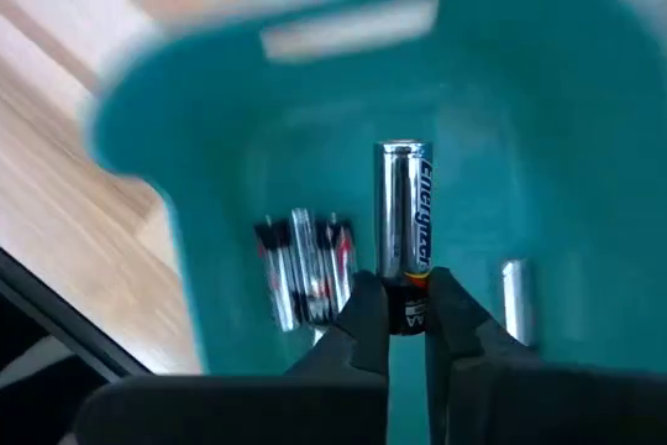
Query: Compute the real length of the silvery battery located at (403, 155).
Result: around 0.042 m
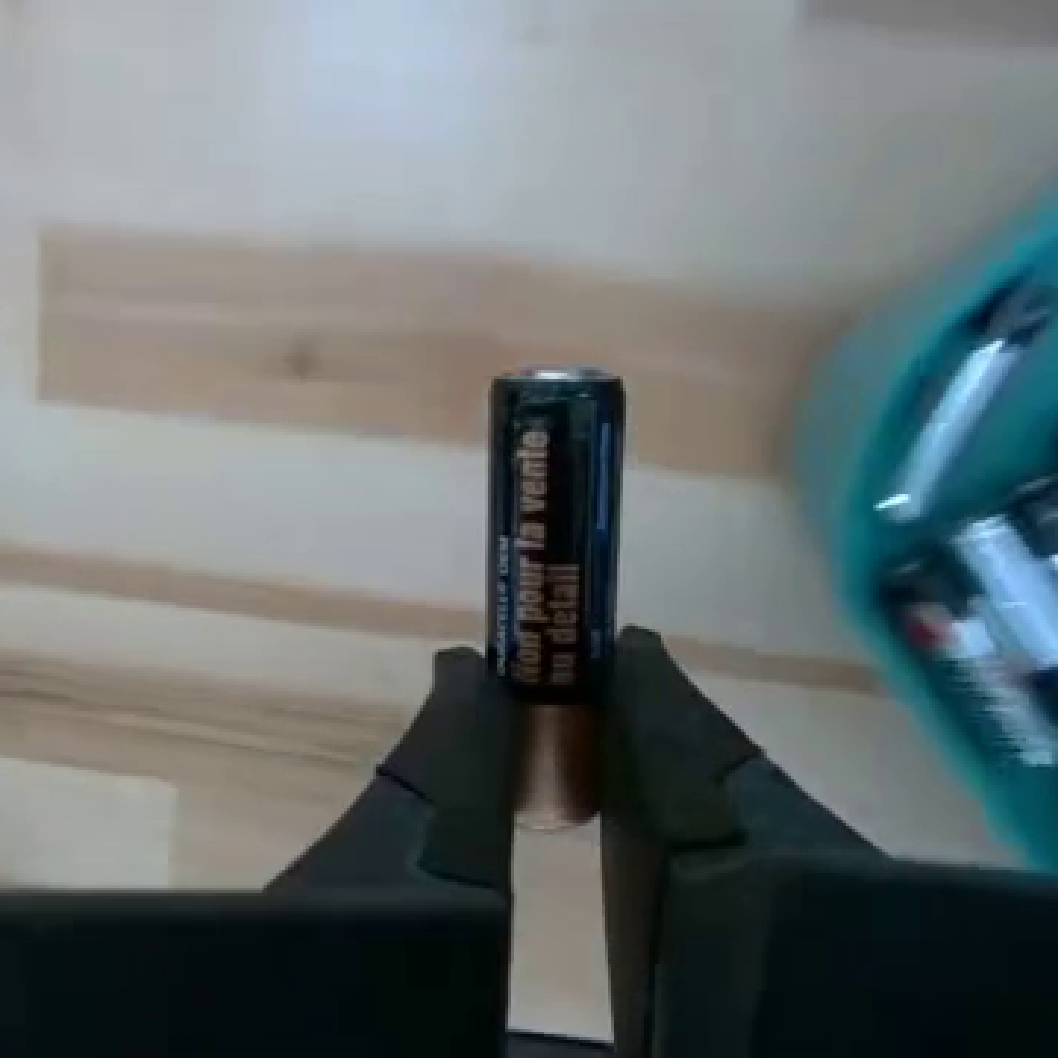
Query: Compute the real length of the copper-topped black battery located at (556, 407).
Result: around 0.041 m
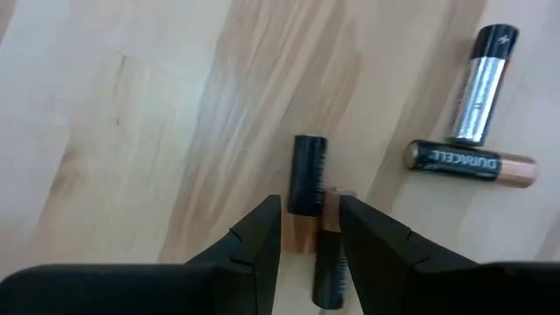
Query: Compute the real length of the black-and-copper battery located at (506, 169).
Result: around 0.054 m
